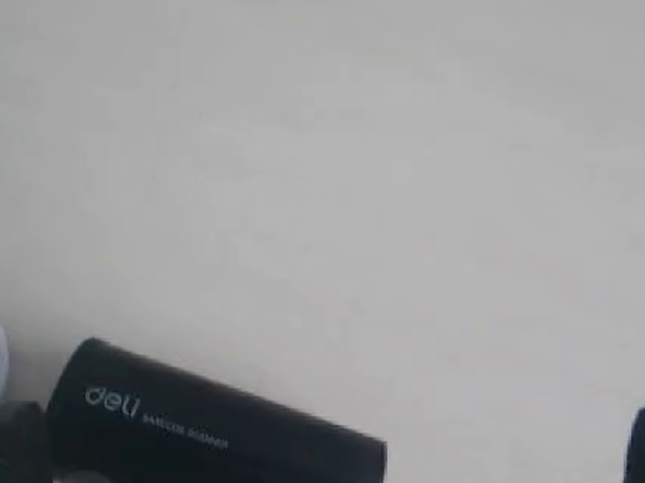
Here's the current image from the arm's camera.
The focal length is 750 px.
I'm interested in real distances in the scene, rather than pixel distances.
Input: Estimate the distance that separates the spot at pixel 613,99 and the spot at pixel 182,57.
Output: Close to 18.3 centimeters.
Input: Identify whichever of the spot at pixel 214,424 and the spot at pixel 182,57 lies farther from the camera.
Output: The spot at pixel 182,57.
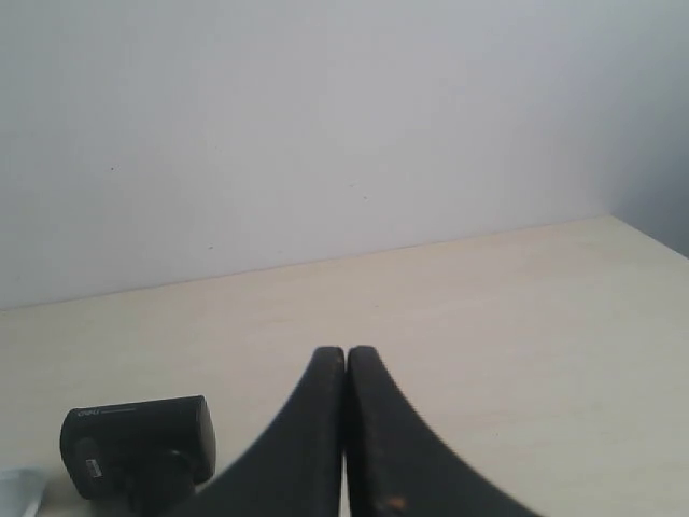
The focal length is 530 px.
Input: Estimate the distance that separates the spot at pixel 104,143 and the spot at pixel 455,166.
Output: Close to 39.6 centimeters.
Input: Identify whichever of the spot at pixel 204,419 and the spot at pixel 645,319 lies farther from the camera.
Output: The spot at pixel 645,319.
